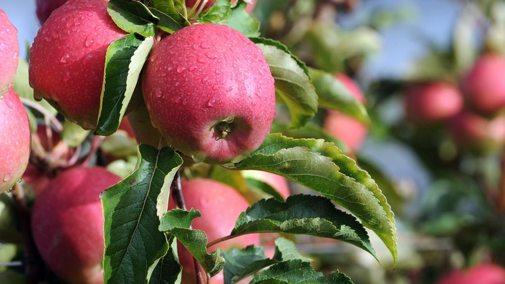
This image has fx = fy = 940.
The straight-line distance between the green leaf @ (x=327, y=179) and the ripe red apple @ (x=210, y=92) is 3.4 inches.
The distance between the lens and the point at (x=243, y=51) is 20.6 inches.
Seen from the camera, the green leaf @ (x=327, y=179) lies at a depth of 21.1 inches.
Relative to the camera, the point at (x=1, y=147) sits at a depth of 19.8 inches.
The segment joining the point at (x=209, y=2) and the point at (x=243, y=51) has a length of 2.6 inches.
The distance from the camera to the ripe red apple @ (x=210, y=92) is 19.9 inches.
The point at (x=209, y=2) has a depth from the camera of 22.6 inches.
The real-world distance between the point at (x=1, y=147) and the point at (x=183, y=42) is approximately 4.5 inches.
